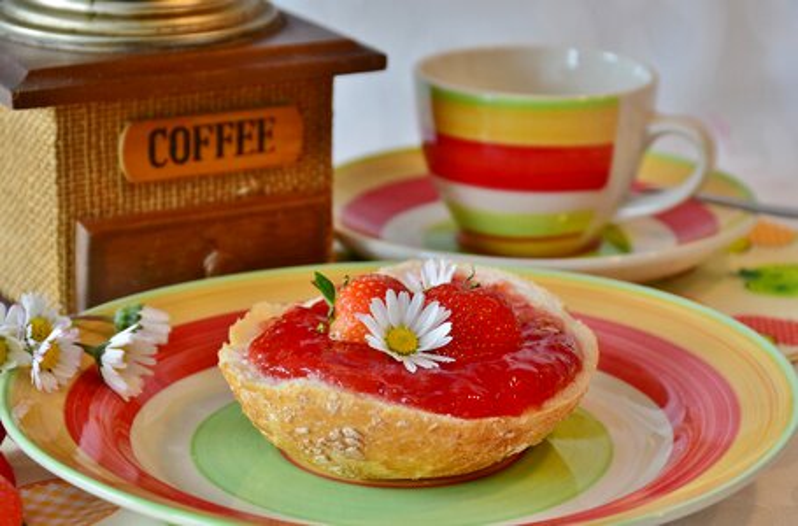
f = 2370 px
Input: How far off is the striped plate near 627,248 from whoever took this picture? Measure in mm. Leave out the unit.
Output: 807
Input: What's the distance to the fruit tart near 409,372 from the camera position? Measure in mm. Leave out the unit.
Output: 603
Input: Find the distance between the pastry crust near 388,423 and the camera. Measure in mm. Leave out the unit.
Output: 593
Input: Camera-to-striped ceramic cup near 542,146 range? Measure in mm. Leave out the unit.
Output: 774
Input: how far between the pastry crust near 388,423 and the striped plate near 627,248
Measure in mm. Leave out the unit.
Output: 233
